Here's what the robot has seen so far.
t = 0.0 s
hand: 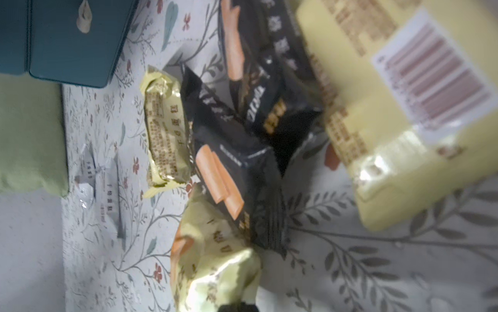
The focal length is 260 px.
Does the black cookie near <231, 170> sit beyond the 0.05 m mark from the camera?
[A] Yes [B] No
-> [A] Yes
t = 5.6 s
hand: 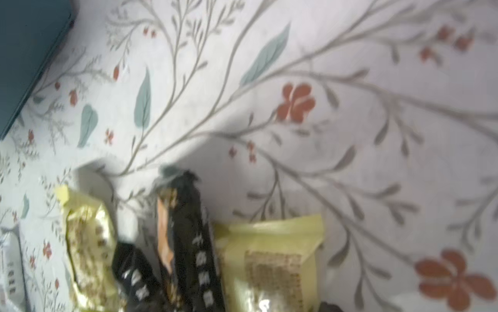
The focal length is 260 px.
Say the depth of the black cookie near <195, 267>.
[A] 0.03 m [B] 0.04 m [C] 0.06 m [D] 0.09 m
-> [D] 0.09 m
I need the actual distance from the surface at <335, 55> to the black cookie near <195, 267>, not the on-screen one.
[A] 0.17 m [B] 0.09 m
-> [B] 0.09 m
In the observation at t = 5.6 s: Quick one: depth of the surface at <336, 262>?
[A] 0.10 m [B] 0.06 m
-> [A] 0.10 m
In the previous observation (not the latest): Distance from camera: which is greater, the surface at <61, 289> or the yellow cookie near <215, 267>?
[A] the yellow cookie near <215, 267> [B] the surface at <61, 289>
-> [B] the surface at <61, 289>
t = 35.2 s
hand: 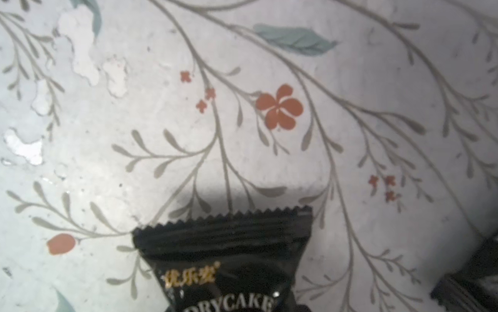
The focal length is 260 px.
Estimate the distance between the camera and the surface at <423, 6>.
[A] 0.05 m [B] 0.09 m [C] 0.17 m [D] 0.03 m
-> [B] 0.09 m
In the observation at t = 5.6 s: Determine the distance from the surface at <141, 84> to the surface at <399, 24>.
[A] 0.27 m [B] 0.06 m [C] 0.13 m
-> [C] 0.13 m
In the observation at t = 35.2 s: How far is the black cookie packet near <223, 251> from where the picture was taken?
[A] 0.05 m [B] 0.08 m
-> [B] 0.08 m
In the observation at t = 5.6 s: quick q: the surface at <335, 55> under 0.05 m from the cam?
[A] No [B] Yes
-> [A] No
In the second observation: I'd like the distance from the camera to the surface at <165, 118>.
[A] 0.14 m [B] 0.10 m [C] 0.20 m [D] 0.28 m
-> [A] 0.14 m
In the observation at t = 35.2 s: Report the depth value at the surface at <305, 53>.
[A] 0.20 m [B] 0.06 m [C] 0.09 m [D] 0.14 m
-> [C] 0.09 m
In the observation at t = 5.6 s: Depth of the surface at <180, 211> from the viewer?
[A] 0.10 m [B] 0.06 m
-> [A] 0.10 m
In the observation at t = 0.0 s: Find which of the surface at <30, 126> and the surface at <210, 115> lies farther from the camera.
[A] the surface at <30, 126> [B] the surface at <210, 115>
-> [A] the surface at <30, 126>
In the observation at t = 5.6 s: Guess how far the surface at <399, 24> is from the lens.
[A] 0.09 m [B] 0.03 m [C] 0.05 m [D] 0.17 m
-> [A] 0.09 m
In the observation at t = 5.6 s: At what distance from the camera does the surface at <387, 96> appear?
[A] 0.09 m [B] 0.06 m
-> [A] 0.09 m
